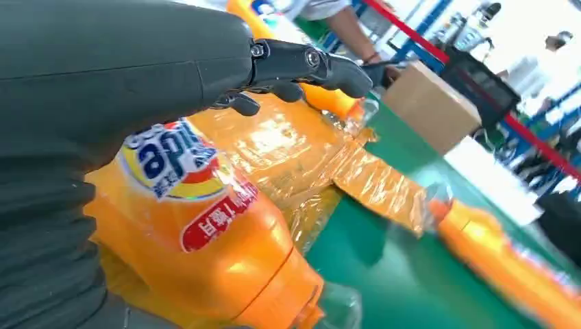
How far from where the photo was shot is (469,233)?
374 mm

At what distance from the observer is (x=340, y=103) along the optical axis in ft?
1.50

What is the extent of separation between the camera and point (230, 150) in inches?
11.97

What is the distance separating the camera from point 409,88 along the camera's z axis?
0.69 meters

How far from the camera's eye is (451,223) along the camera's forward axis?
38.4 centimetres

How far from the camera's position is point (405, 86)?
27.30 inches

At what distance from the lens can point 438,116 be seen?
68.3 cm

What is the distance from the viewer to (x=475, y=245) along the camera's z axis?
0.37 meters

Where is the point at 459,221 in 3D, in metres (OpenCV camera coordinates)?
(0.215, 0.073, 0.381)

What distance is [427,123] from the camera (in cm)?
69.3

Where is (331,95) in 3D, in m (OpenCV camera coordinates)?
(0.056, -0.110, 0.458)
